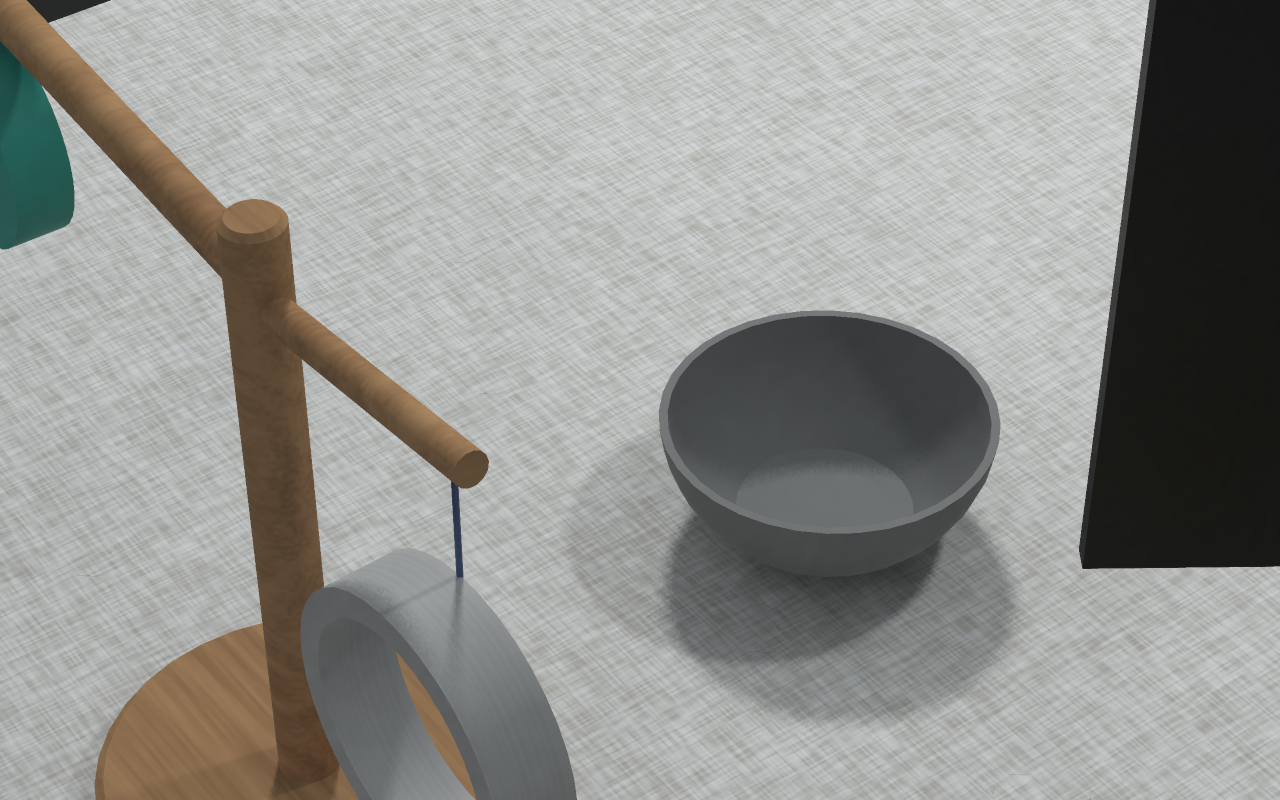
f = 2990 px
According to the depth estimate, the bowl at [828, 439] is 41.3 in from the camera.
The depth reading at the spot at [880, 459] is 41.0 in.
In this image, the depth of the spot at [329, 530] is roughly 40.3 in.
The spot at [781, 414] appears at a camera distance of 41.2 in.
